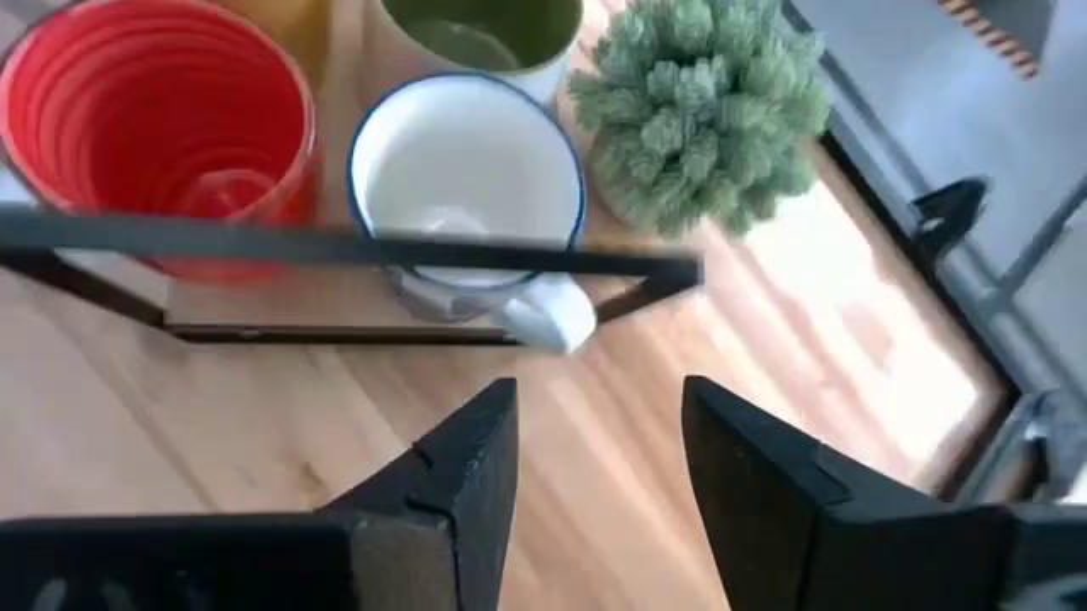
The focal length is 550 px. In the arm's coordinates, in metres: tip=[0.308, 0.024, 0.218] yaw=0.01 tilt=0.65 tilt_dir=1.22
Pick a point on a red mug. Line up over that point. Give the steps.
Red mug: at (160, 112)
Going straight down, the gripper lands at: (470, 428)
Offset right in the picture: about -0.138 m
Offset up in the picture: about 0.114 m
Picture right, in the arm's axes = (cos(yaw), sin(yaw)) = (cos(0.01), sin(0.01)) = (1.000, 0.010)
Picture up, in the arm's axes = (-sin(yaw), cos(yaw)) = (-0.010, 1.000)
Move = offset right * picture right + offset up * picture up = -0.138 * (1.000, 0.010) + 0.114 * (-0.010, 1.000) = (-0.139, 0.113) m
New position = tip + move = (0.308, 0.024) + (-0.139, 0.113) = (0.169, 0.137) m
Distance to move = sqrt((-0.139)^2 + 0.113^2) = 0.179 m
Lined up to begin with (within 0.02 m)? 0.179 >= 0.02, so no
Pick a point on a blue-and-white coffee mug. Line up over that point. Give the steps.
Blue-and-white coffee mug: at (462, 160)
Going straight down, the gripper lands at: (470, 428)
Offset right in the picture: about -0.024 m
Offset up in the picture: about 0.093 m
Picture right, in the arm's axes = (cos(yaw), sin(yaw)) = (cos(0.01), sin(0.01)) = (1.000, 0.010)
Picture up, in the arm's axes = (-sin(yaw), cos(yaw)) = (-0.010, 1.000)
Move = offset right * picture right + offset up * picture up = -0.024 * (1.000, 0.010) + 0.093 * (-0.010, 1.000) = (-0.025, 0.093) m
New position = tip + move = (0.308, 0.024) + (-0.025, 0.093) = (0.283, 0.117) m
Distance to move = sqrt((-0.025)^2 + 0.093^2) = 0.096 m
Lined up to begin with (within 0.02 m)? 0.096 >= 0.02, so no
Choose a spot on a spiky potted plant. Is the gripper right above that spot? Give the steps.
Spiky potted plant: at (700, 100)
Going straight down, the gripper lands at: (470, 428)
Offset right in the picture: about 0.093 m
Offset up in the picture: about 0.156 m
Picture right, in the arm's axes = (cos(yaw), sin(yaw)) = (cos(0.01), sin(0.01)) = (1.000, 0.010)
Picture up, in the arm's axes = (-sin(yaw), cos(yaw)) = (-0.010, 1.000)
Move = offset right * picture right + offset up * picture up = 0.093 * (1.000, 0.010) + 0.156 * (-0.010, 1.000) = (0.091, 0.157) m
New position = tip + move = (0.308, 0.024) + (0.091, 0.157) = (0.399, 0.181) m
Distance to move = sqrt(0.091^2 + 0.157^2) = 0.181 m
Lined up (within 0.02 m)? 0.181 >= 0.02, so no
